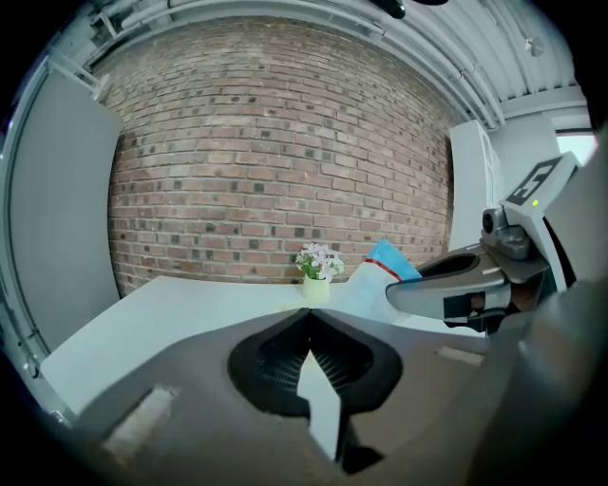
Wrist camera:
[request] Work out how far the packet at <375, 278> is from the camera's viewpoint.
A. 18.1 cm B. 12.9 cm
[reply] B.
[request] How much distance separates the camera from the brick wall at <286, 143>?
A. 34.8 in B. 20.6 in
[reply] B.
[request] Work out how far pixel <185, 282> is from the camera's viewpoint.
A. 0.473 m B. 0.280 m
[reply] A.
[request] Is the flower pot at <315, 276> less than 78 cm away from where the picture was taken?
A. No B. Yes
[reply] B.
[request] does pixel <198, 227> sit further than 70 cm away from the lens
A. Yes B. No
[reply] B.
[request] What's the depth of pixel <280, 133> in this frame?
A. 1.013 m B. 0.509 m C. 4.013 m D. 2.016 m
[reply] B.
